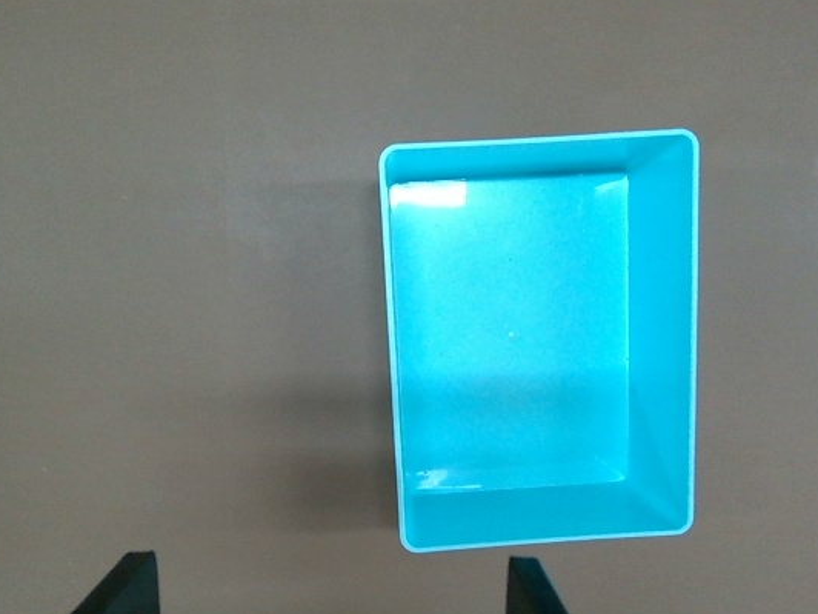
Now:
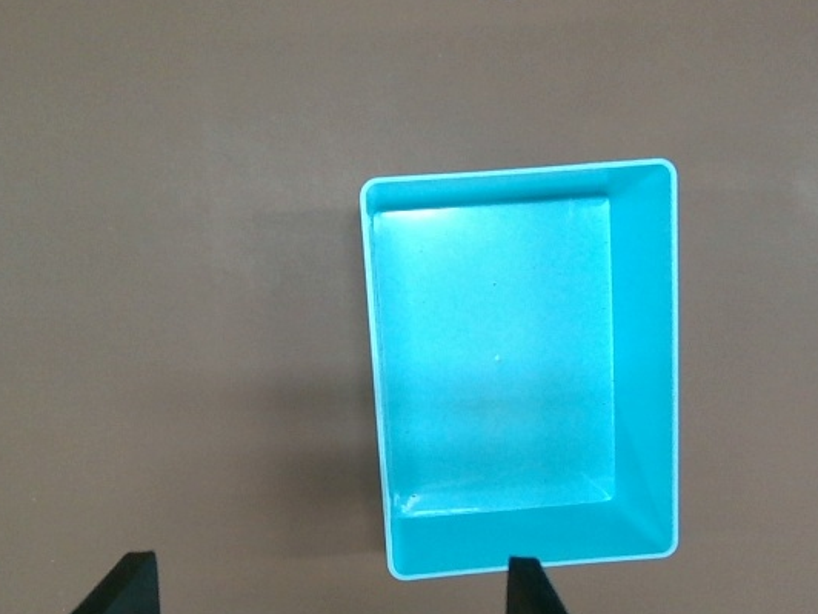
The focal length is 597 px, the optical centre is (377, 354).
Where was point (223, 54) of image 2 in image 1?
[242, 22]
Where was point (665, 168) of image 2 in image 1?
[687, 139]
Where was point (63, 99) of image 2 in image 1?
[80, 65]
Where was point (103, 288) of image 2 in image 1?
[117, 257]
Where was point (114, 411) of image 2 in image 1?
[126, 382]
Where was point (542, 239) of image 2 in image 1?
[559, 214]
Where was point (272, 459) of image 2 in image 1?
[284, 433]
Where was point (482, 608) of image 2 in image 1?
[492, 587]
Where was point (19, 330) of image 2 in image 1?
[32, 298]
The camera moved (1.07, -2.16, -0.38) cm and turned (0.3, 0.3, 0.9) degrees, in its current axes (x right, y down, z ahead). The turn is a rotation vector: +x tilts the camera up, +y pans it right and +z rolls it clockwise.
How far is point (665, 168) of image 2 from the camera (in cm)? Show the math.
Match in image 1: (687, 139)
Lens distortion: small
Without the rotation = (687, 139) rotated by (-0.3, -0.3, -0.9) degrees = (679, 138)
Parallax in y = 138 − 168 = -30 px
Pixels from centre = 138 − 354 = -216 px
Depth = (focal length × move down − pixels from centre × move ahead) ÷ parallax = (597 × (-2.16) − (-216) × (-0.38)) ÷ (-30) = (-1289.52 − 82.08) ÷ (-30) = -1371.6 ÷ (-30) = 45.7 cm
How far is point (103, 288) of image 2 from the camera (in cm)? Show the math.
Match in image 1: (117, 257)
Lens distortion: small
Without the rotation = (117, 257) rotated by (-0.3, -0.3, -0.9) degrees = (112, 264)
Parallax in y = 264 − 288 = -24 px
Pixels from centre = 264 − 354 = -90 px
Depth = (focal length × move down − pixels from centre × move ahead) ÷ parallax = (597 × (-2.16) − (-90) × (-0.38)) ÷ (-24) = (-1289.52 − 34.2) ÷ (-24) = -1323.72 ÷ (-24) = 55.2 cm
